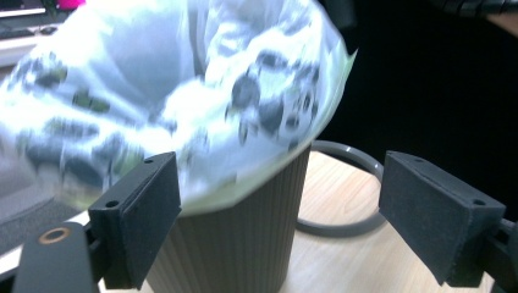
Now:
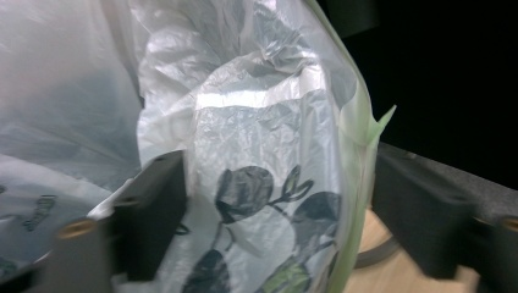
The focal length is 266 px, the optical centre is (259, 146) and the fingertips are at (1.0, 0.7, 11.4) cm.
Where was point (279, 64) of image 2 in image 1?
[298, 25]
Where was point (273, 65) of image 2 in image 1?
[295, 27]
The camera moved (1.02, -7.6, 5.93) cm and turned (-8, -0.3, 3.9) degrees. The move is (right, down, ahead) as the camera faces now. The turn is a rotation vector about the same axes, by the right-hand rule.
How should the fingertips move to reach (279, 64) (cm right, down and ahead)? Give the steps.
In image 1: (298, 25)
Lens distortion: small
Corrected for the turn = (298, 25) rotated by (8, 0.3, -3.9) degrees = (292, -26)
Disparity in y = -26 - 64 = -90 px
Pixels from centre = -26 - 146 = -172 px
Depth = (focal length · move down - pixels from centre · move ahead) / disparity = (266 · (-7.6) - (-172) · 5.93) / (-90) = (-2021.6 - (-1019.96)) / (-90) = -1001.64 / (-90) = 11.1 cm
Right of the camera = (x - centre x) · depth / focal length = (279 - 259) · 11.1 / 266 = 0.8 cm
Down from the camera = (y - centre y) · depth / focal length = (64 - 146) · 11.1 / 266 = -3.4 cm
From the fingertips = (right, down, depth) - fingertips = (0.8, -3.4, 11.1) - (1.0, 0.7, 11.4) = (-0.2, -4.1, -0.3) cm
Between the fingers? no
